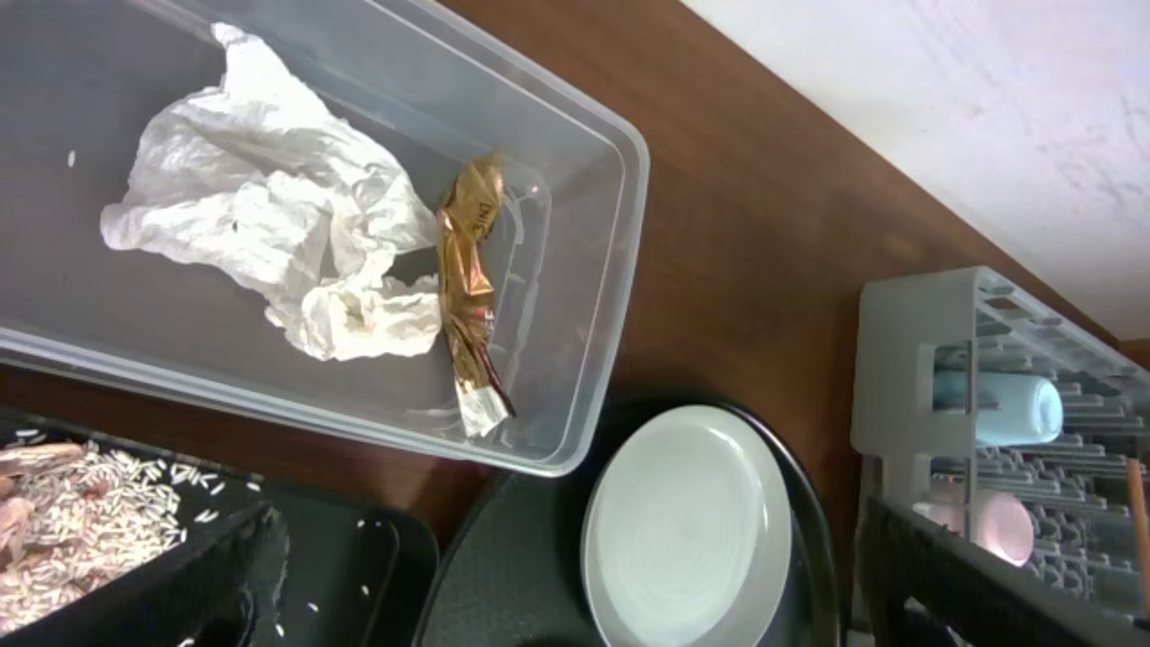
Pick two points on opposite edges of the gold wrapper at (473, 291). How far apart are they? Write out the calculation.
True size ≈ 15.1 cm
Endpoints: (468, 165), (480, 433)
Size in the image = √((480 - 468)² + (433 - 165)²) = 268 px
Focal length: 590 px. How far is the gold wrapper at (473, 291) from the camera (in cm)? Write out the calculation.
Depth = focal length · true size / size in the image = 590 · 15.1 / 268 = 33.2 cm
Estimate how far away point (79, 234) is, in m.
0.262
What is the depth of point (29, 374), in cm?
25.2
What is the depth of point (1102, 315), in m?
0.867
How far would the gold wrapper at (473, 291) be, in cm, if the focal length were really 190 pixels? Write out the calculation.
Depth = focal length · true size / size in the image = 190 · 15.1 / 268 = 10.7 cm
